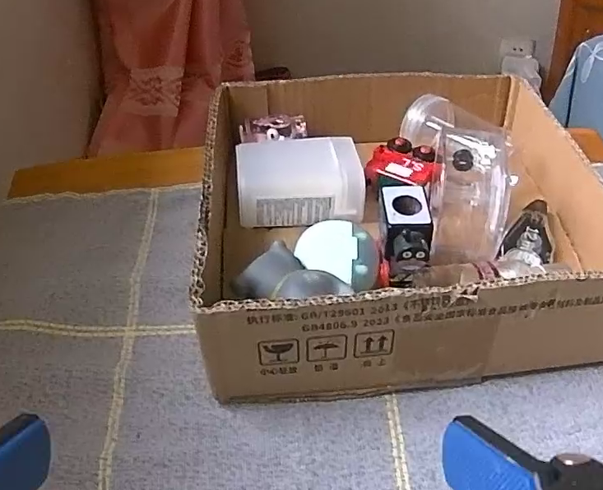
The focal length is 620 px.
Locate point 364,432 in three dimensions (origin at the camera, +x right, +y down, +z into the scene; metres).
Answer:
(0.035, 0.100, 0.316)

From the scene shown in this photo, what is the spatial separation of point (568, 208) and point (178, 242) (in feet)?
0.92

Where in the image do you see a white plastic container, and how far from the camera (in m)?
(295, 181), 0.390 m

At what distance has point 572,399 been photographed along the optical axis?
0.33 meters

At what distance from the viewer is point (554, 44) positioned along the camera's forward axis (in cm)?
119.8

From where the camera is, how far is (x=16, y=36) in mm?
632

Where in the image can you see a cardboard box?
[418, 357]

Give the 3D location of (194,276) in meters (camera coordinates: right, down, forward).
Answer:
(-0.052, 0.015, 0.294)

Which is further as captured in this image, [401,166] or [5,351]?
[401,166]

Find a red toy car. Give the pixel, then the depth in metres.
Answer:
(406, 159), 0.434 metres

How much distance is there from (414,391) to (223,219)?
0.17 m

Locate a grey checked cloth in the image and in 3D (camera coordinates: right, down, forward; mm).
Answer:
(253, 464), at (-23, 113, 302)

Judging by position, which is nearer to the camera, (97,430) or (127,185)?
(97,430)

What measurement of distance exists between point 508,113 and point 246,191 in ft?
0.82

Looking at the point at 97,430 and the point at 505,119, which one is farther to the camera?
the point at 505,119

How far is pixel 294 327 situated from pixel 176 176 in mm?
245

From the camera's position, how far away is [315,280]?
309 mm

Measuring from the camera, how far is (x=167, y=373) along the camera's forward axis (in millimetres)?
344

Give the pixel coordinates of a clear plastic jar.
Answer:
(475, 183)

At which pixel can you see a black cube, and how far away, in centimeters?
(406,216), 34.7 centimeters

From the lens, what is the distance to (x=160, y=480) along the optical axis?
292mm

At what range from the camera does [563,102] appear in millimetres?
1149

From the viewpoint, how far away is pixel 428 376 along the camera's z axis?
1.073 ft
